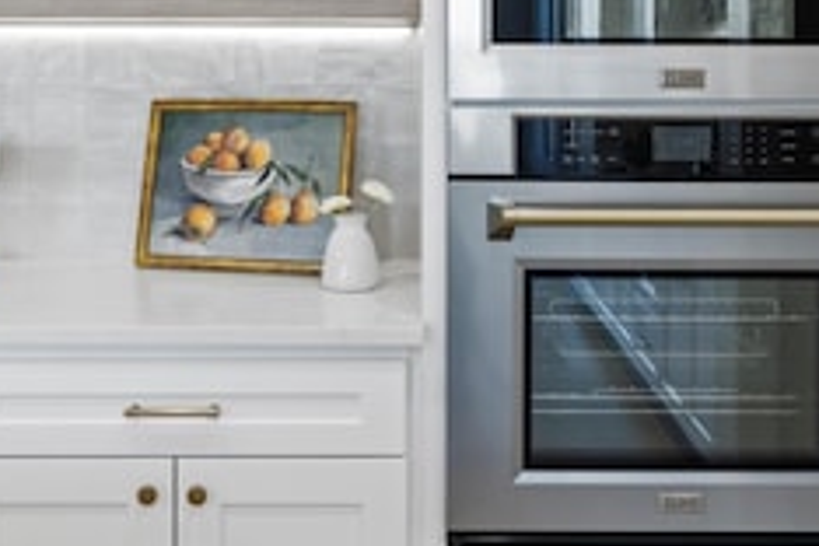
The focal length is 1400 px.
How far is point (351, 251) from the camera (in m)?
2.594
